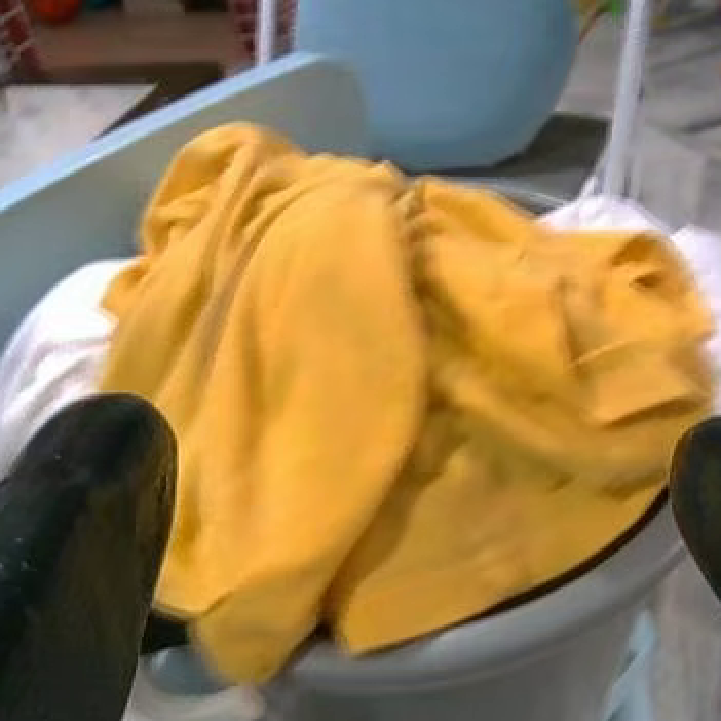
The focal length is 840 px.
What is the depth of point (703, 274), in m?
0.398
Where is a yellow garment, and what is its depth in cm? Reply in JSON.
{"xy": [430, 395], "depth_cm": 30.1}
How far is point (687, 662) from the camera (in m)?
0.911
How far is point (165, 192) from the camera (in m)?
0.438
